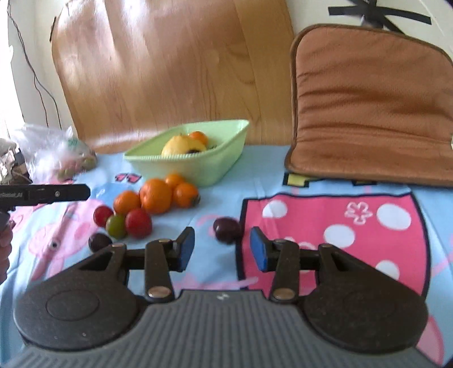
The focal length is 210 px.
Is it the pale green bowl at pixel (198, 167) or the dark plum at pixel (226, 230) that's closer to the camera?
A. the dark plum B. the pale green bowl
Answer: A
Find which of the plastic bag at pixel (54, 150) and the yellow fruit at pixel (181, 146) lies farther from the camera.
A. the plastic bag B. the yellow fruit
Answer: A
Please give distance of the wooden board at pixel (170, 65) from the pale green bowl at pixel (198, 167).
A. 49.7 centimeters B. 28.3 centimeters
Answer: B
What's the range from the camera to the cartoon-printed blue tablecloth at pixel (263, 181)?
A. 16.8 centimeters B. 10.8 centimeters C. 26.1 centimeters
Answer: C
